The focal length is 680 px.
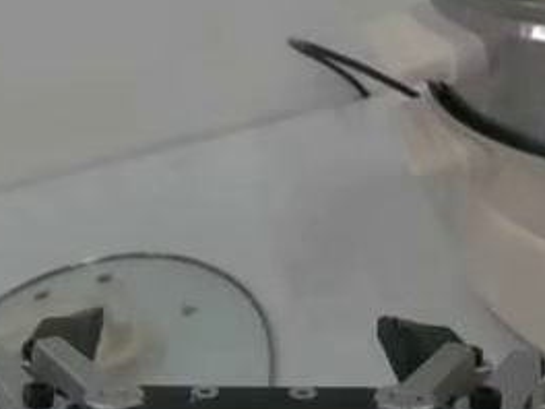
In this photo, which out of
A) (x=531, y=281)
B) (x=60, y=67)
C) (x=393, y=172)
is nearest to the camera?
(x=531, y=281)

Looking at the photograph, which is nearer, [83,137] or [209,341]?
[209,341]

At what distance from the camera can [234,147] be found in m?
0.708

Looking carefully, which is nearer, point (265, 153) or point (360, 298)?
point (360, 298)

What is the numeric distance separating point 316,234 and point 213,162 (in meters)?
0.175

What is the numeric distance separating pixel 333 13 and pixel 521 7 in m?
0.412

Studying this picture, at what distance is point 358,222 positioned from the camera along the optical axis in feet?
1.850

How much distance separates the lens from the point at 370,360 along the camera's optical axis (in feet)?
1.446

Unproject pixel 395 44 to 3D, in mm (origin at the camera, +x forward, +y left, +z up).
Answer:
(354, -62, 83)

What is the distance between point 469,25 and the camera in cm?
32.8

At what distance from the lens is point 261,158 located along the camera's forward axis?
680mm

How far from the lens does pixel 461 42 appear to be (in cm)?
32.7

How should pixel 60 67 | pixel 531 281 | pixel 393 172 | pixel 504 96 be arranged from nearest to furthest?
pixel 504 96 → pixel 531 281 → pixel 393 172 → pixel 60 67

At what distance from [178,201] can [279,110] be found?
0.169 metres

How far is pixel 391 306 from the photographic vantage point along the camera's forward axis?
47.8 cm

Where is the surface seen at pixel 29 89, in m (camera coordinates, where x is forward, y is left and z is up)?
(0.683, 0.254, 0.119)

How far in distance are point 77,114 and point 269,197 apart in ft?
0.786

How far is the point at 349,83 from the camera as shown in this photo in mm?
735

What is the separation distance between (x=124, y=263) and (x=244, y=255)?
10.0cm

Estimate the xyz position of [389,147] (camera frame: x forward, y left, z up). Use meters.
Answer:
(0.650, -0.108, 0.054)

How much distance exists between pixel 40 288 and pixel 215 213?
165 millimetres

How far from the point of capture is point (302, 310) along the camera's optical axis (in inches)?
19.21

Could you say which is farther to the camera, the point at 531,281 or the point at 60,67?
the point at 60,67
